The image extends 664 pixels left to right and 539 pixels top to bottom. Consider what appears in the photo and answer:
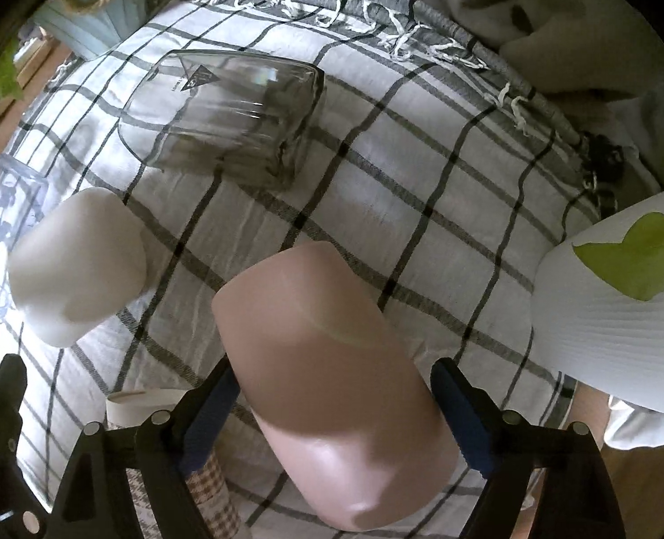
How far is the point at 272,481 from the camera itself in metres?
0.123

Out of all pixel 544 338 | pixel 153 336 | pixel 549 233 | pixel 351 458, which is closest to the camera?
pixel 351 458

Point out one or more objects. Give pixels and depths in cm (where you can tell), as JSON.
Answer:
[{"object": "white plant pot", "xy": [610, 328]}, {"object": "smoky square glass", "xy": [225, 120]}, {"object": "white cup", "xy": [74, 267]}, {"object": "pink cup", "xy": [331, 380], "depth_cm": 7.7}, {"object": "checked paper cup", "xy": [210, 495]}]

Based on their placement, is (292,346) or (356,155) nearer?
(292,346)

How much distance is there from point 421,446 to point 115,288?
0.138 meters

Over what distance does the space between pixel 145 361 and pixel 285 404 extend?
4.04 inches

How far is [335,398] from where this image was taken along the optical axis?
7.5cm

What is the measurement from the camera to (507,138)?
0.173 m

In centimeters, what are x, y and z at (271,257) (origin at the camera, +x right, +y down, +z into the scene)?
(-2.0, -0.4, 8.8)

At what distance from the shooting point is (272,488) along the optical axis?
12.2cm

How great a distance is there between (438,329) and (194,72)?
0.832 ft

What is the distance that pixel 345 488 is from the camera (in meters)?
0.068

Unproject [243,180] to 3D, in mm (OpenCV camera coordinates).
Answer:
(-50, -51, 144)

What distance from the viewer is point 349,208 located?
15.0cm

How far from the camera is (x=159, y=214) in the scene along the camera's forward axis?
0.135 metres

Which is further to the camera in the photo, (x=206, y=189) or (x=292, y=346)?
(x=206, y=189)

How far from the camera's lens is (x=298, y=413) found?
2.99 inches

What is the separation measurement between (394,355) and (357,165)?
11.3cm
